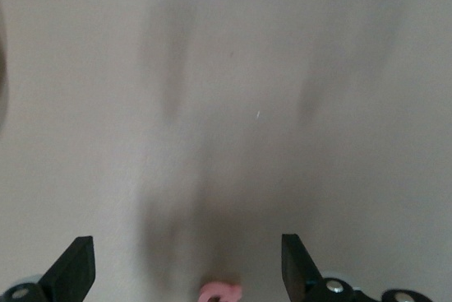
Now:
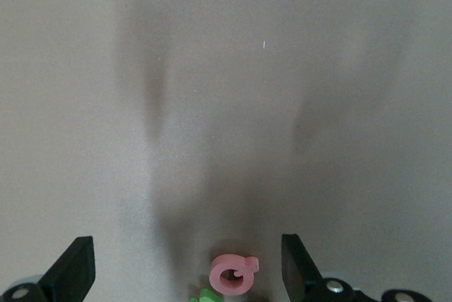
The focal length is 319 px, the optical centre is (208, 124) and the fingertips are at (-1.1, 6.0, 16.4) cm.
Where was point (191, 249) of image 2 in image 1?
[181, 271]
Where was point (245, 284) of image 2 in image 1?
out of view
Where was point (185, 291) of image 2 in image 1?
out of view
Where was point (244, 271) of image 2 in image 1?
[229, 297]
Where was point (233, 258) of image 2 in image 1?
[220, 285]
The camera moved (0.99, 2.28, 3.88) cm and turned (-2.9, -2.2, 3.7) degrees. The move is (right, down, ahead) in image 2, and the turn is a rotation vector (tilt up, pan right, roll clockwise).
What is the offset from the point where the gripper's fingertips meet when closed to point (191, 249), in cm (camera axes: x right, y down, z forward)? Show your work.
In image 1: (181, 271)
Lens distortion: small, but the point shifts too little to triangulate reliably
Depth by eye ≈ 24.0 cm
Right of the camera = (x − centre x) × depth ÷ focal length = (191 − 208) × 24.0 ÷ 319 = -1.3 cm
Down from the camera = (y − centre y) × depth ÷ focal length = (249 − 124) × 24.0 ÷ 319 = 9.4 cm
Offset = (right, down, depth) − fingertips = (-1.3, 9.4, 24.0) − (-1.1, 6.0, 16.4) = (-0.2, 3.4, 7.6) cm
Is that point where the fingertips would close? no
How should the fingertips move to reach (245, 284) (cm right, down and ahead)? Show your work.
In image 1: out of view, so can't triangulate
Depth by eye ≈ 24.2 cm
Right of the camera = (x − centre x) × depth ÷ focal length = (245 − 208) × 24.2 ÷ 319 = 2.8 cm
Down from the camera = (y − centre y) × depth ÷ focal length = (284 − 124) × 24.2 ÷ 319 = 12.1 cm
Offset = (right, down, depth) − fingertips = (2.8, 12.1, 24.2) − (-1.1, 6.0, 16.4) = (3.9, 6.1, 7.8) cm
Is that point where the fingertips would close? no
